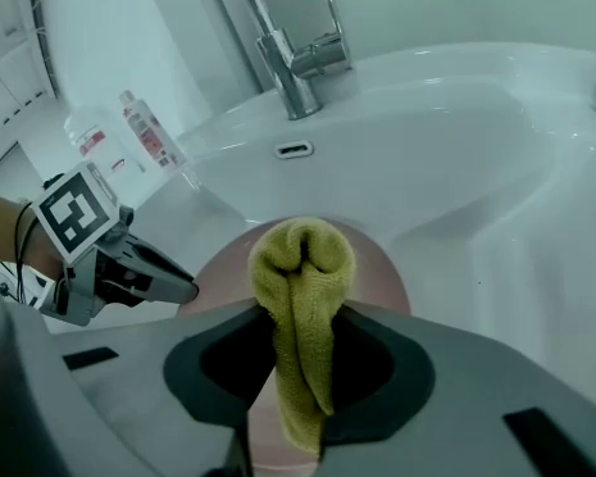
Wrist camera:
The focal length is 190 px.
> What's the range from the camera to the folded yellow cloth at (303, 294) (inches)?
roughly 3.3 inches
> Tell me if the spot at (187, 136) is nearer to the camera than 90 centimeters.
yes
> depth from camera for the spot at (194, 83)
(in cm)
roughly 30.7 centimeters
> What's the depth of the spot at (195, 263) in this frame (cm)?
roughly 33.3 centimeters
